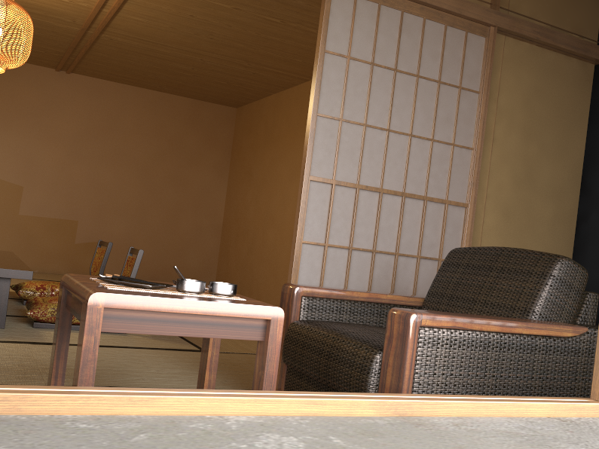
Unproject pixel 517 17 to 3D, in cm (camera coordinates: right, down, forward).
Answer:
(114, -108, 356)

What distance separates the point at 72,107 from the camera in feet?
27.0

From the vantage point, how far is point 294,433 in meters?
1.05

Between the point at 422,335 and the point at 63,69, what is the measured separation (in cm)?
732

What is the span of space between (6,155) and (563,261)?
717cm

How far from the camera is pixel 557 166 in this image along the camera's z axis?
12.5 ft

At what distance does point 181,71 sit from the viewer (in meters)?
7.54

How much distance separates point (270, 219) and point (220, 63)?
6.06 ft

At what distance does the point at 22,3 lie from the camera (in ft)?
18.9

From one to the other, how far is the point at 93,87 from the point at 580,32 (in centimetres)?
616

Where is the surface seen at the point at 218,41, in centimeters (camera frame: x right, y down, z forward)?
(-76, -170, 624)

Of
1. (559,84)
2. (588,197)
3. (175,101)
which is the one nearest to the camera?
(559,84)

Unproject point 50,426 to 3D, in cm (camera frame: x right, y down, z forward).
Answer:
(-35, 29, 93)

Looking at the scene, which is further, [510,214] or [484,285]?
[510,214]

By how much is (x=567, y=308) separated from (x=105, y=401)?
1.81 metres

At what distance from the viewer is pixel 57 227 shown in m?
8.18

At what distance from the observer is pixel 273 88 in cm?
782

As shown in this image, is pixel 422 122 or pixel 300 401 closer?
pixel 300 401

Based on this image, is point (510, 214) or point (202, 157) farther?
point (202, 157)

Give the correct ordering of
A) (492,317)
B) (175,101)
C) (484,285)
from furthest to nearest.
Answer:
(175,101) > (484,285) > (492,317)

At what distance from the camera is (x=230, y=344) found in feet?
14.1

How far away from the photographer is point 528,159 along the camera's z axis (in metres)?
3.73

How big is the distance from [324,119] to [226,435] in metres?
2.93
